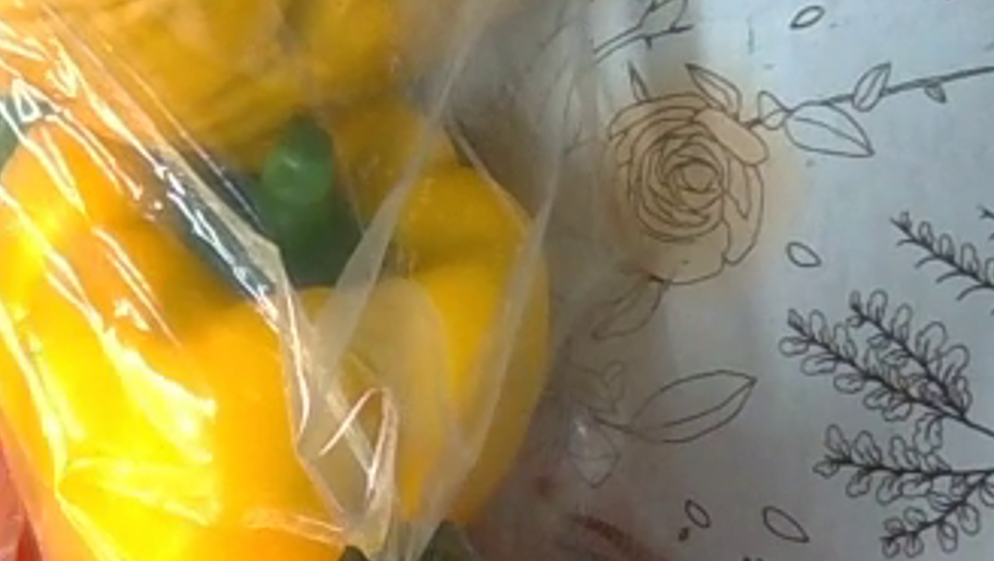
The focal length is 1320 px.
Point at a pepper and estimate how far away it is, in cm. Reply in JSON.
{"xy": [204, 483], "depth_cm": 14.1}
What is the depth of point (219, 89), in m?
0.14
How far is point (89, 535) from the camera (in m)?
0.15
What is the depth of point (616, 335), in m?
0.19
